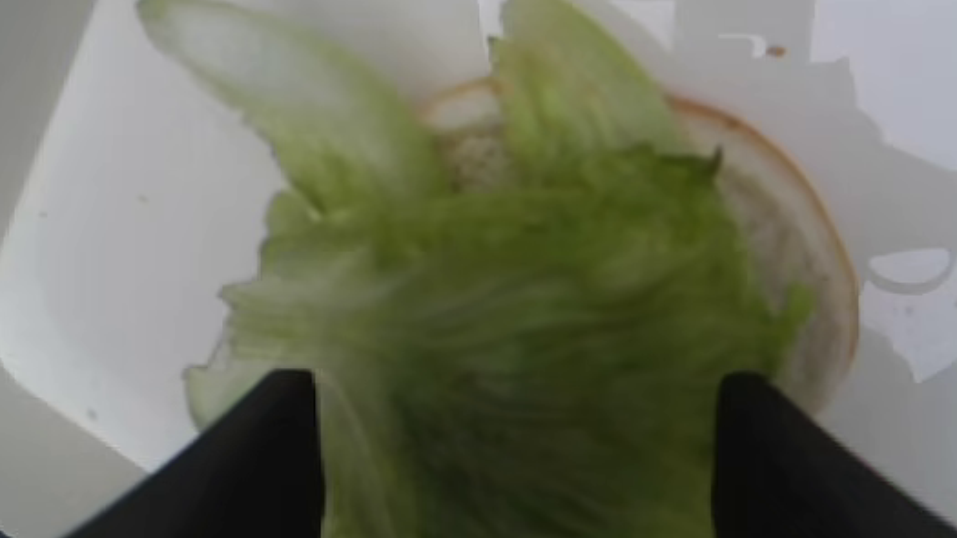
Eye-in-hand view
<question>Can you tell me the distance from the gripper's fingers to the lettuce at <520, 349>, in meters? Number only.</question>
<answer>0.012</answer>
